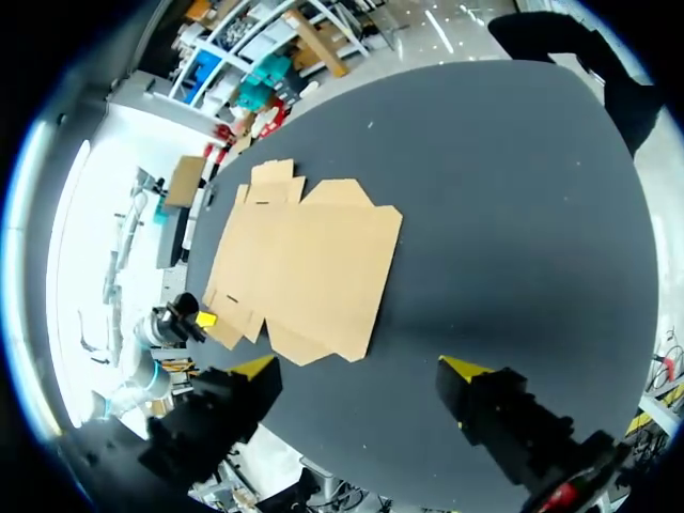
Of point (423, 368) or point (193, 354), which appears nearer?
point (423, 368)

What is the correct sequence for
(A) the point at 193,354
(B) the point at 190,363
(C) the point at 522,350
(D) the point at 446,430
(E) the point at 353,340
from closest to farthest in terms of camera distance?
(C) the point at 522,350
(D) the point at 446,430
(E) the point at 353,340
(A) the point at 193,354
(B) the point at 190,363

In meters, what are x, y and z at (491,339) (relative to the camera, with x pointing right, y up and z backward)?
(0.129, -0.063, -0.183)

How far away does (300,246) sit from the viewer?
33.1 cm

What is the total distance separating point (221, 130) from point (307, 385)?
3840 mm

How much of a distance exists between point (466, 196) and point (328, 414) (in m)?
0.330

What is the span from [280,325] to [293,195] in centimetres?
22.1

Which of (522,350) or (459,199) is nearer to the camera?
(522,350)

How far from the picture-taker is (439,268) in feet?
0.728

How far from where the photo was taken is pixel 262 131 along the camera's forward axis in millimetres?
2021

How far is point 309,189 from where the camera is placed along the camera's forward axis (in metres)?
0.346

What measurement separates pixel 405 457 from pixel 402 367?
128mm

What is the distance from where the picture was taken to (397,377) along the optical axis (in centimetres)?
23.0

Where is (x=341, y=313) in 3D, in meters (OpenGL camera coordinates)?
(-0.021, -0.049, -0.277)

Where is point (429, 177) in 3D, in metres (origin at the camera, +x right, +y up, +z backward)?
(0.084, 0.114, -0.238)

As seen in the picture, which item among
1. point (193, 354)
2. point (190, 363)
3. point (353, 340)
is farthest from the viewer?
point (190, 363)

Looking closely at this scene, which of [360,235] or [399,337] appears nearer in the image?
[399,337]

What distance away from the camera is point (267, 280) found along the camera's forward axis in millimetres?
362

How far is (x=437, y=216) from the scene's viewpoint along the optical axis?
22.9cm

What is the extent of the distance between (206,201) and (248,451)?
2.540 m

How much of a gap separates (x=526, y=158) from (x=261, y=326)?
0.453 metres

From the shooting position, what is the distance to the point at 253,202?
435 millimetres

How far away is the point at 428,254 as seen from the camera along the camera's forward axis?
0.755 feet
